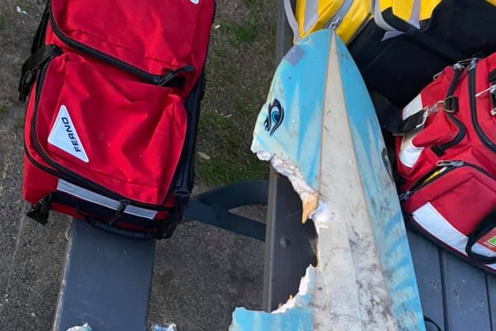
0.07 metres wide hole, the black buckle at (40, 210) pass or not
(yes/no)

yes

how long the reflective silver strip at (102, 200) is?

approximately 0.20 metres

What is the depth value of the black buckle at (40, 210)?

approximately 1.75 metres

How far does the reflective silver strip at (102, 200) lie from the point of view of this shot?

approximately 1.70 metres

